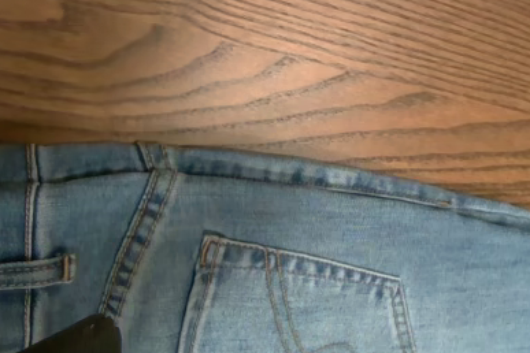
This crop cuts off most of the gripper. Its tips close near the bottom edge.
How far apart are the jaw tips and the denim at (329, 296) in cm? Roughly is fine. Say it as you would aloud. Answer: Sixteen centimetres
